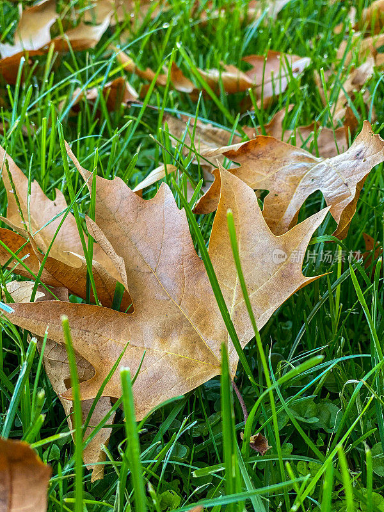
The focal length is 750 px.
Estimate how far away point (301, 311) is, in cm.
43.5
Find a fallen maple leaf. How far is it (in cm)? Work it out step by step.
Pixel: (63, 379)
Edge pixels: (27, 281), (102, 477)
Size in the image = √((102 - 27)² + (477 - 281)²) = 210 px
True size ≈ 11.0 cm
Distance = focal length · true size / size in the image = 750 · 11.0 / 210 = 39.3 cm
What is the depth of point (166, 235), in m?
0.404
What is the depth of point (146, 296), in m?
0.396
